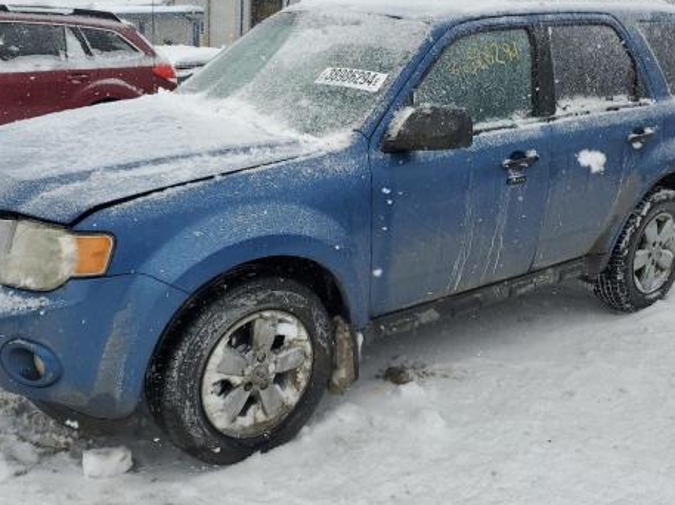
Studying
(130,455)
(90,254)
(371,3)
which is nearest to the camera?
(90,254)

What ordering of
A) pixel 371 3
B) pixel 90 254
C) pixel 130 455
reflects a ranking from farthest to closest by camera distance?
pixel 371 3
pixel 130 455
pixel 90 254

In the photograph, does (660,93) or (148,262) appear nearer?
(148,262)

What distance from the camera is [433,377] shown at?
150 inches

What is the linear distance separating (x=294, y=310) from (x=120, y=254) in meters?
0.75

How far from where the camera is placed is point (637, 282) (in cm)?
459

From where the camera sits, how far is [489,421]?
3399 millimetres

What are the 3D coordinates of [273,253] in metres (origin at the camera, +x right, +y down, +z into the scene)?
(-0.24, 0.00, 2.82)

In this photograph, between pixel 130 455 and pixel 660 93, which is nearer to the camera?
pixel 130 455

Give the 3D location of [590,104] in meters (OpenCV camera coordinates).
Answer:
(1.31, -0.77, 3.97)

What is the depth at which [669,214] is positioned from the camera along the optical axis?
4.61m

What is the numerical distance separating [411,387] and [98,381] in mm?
1570

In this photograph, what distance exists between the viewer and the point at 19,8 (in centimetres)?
737

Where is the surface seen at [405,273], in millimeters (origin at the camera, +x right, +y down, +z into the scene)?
(298, 94, 3351)

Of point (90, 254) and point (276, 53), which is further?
point (276, 53)

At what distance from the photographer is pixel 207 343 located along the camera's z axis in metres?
2.76

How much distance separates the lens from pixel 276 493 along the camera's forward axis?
9.35ft

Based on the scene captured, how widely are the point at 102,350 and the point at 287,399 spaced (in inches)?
32.3

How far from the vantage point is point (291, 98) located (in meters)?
3.43

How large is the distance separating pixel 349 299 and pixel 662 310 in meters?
2.49

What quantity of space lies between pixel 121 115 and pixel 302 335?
1415 millimetres

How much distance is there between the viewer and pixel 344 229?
3040 millimetres

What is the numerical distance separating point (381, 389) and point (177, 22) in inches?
1440
